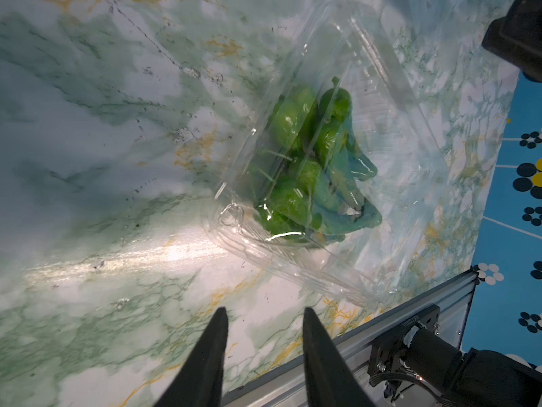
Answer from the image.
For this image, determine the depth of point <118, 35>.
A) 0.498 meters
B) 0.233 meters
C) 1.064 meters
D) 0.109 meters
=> D
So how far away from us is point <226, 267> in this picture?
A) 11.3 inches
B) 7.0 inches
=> B
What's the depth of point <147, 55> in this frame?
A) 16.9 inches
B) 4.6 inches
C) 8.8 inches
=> B
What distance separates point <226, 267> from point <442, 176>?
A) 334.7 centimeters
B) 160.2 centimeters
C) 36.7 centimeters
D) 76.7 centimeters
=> C
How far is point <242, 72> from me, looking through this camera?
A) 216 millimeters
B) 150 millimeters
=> B
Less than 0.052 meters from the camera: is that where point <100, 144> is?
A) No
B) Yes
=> A
